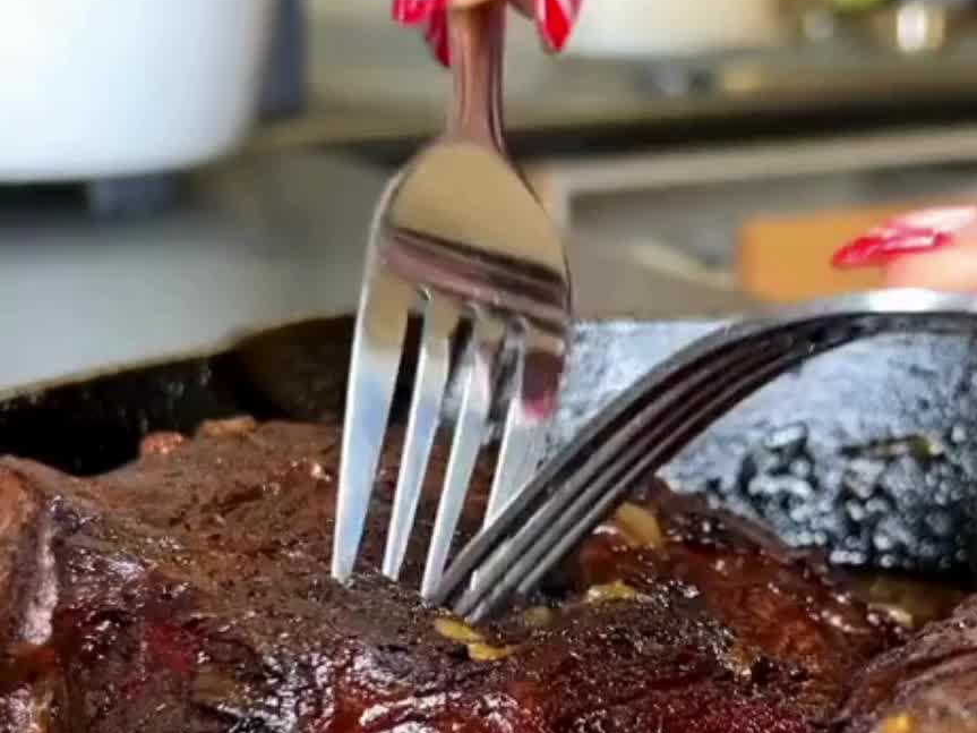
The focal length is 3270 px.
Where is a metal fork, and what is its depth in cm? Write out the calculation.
Position in the image: (462, 308)
Endpoints: (422, 590), (500, 3)
Span in pixels = sqrt((500 - 422)^2 + (590 - 3)^2) = 592 px
Actual span: about 7.6 cm
Distance from the camera = focal length * actual span / span in pixels = 3270 * 7.6 / 592 = 42.0 cm
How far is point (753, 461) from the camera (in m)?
0.483
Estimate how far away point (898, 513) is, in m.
0.482
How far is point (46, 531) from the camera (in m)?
0.381
